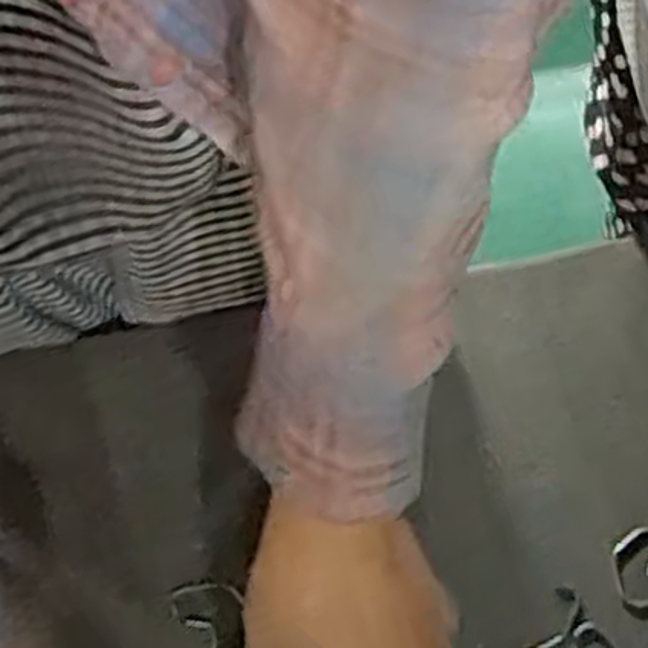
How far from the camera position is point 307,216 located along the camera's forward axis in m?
0.316

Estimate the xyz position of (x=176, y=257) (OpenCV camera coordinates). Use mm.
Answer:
(-67, -31, 515)

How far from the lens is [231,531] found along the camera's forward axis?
19.99 inches

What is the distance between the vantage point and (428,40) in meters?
0.280

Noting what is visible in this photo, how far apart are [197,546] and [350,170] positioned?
0.257 meters

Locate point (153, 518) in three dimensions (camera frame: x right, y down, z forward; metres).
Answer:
(-0.076, 0.087, 0.514)

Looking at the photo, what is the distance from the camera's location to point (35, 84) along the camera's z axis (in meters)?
0.364

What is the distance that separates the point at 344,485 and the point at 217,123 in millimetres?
122

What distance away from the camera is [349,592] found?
1.218 feet

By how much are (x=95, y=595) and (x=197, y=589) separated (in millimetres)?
45

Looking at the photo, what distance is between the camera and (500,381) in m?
0.525

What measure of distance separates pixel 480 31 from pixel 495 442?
0.268 meters

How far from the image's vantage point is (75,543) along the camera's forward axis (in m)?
0.508

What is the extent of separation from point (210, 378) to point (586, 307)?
0.186 meters

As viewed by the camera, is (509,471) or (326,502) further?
(509,471)

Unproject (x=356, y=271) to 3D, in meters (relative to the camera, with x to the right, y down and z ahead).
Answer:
(0.009, -0.015, 0.315)

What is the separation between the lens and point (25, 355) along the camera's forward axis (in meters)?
0.549

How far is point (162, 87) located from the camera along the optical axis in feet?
1.132

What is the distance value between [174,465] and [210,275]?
0.298 ft

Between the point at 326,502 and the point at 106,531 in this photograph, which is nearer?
the point at 326,502
